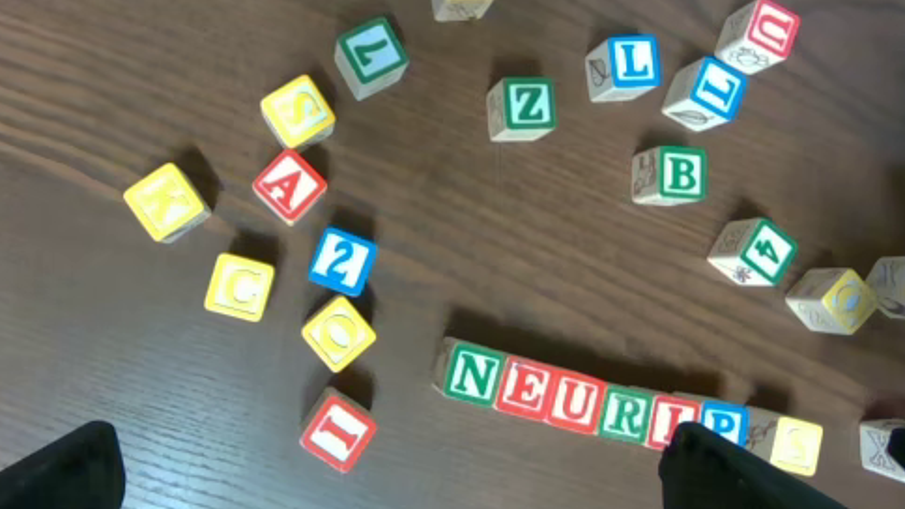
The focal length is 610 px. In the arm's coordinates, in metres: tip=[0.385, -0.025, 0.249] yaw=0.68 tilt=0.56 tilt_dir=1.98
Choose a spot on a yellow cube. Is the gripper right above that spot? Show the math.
Yellow cube: at (339, 335)
Spot straight below the gripper: (313, 341)
Error right in the picture ≈ 0.013 m
Error up in the picture ≈ 0.004 m
Picture right, in the arm's axes = (cos(yaw), sin(yaw)) = (cos(0.68), sin(0.68)) = (0.778, 0.629)
Picture up, in the arm's axes = (-sin(yaw), cos(yaw)) = (-0.629, 0.778)
Move = error right × picture right + error up × picture up = 0.013 × (0.778, 0.629) + 0.004 × (-0.629, 0.778) = (0.008, 0.011) m
New position = tip + move = (0.385, -0.025) + (0.008, 0.011) = (0.393, -0.014) m
Distance to move = √(0.008² + 0.011²) = 0.014 m
Lined up (within 0.02 m)? 0.014 < 0.02, so yes
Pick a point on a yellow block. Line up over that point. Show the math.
Yellow block: at (298, 113)
Spot straight below the gripper: (313, 341)
Error right in the picture ≈ -0.011 m
Error up in the picture ≈ 0.120 m
Picture right, in the arm's axes = (cos(yaw), sin(yaw)) = (cos(0.68), sin(0.68)) = (0.778, 0.629)
Picture up, in the arm's axes = (-sin(yaw), cos(yaw)) = (-0.629, 0.778)
Move = error right × picture right + error up × picture up = -0.011 × (0.778, 0.629) + 0.120 × (-0.629, 0.778) = (-0.084, 0.086) m
New position = tip + move = (0.385, -0.025) + (-0.084, 0.086) = (0.301, 0.061) m
Distance to move = √((-0.084)² + 0.086²) = 0.120 m
Already lined up (within 0.02 m)? 0.120 ≥ 0.02, so no
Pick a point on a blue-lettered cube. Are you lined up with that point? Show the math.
Blue-lettered cube: at (621, 62)
Spot straight below the gripper: (313, 341)
Error right in the picture ≈ 0.174 m
Error up in the picture ≈ 0.159 m
Picture right, in the arm's axes = (cos(yaw), sin(yaw)) = (cos(0.68), sin(0.68)) = (0.778, 0.629)
Picture up, in the arm's axes = (-sin(yaw), cos(yaw)) = (-0.629, 0.778)
Move = error right × picture right + error up × picture up = 0.174 × (0.778, 0.629) + 0.159 × (-0.629, 0.778) = (0.035, 0.233) m
New position = tip + move = (0.385, -0.025) + (0.035, 0.233) = (0.420, 0.208) m
Distance to move = √(0.035² + 0.233²) = 0.236 m
Lined up (within 0.02 m)? 0.236 ≥ 0.02, so no
